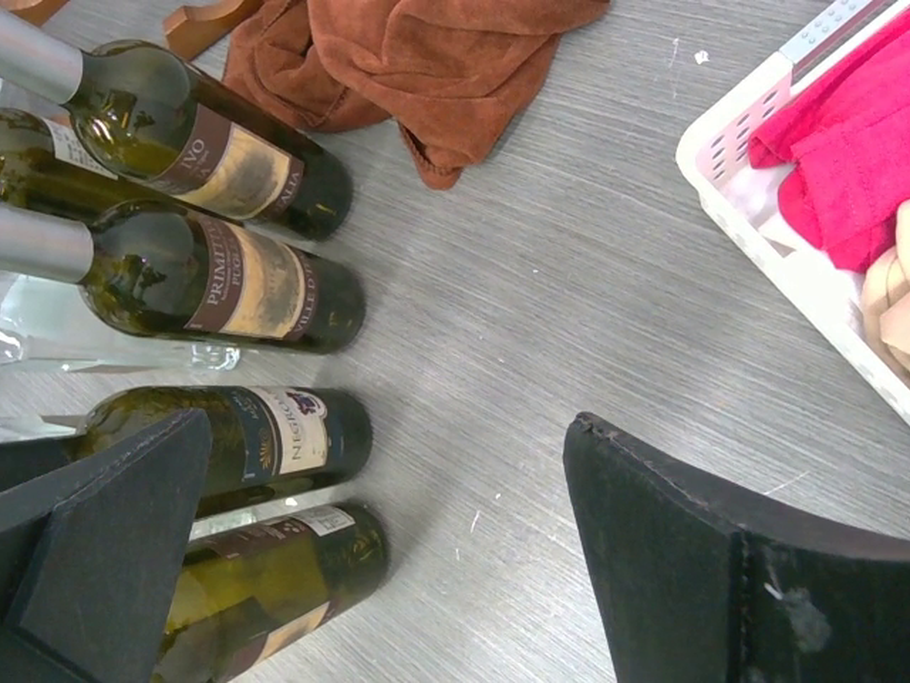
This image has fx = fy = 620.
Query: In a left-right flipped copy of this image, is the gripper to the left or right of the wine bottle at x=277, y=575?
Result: Left.
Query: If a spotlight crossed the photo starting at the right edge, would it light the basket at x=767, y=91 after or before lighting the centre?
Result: Before.
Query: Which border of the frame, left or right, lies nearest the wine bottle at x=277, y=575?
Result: Left.
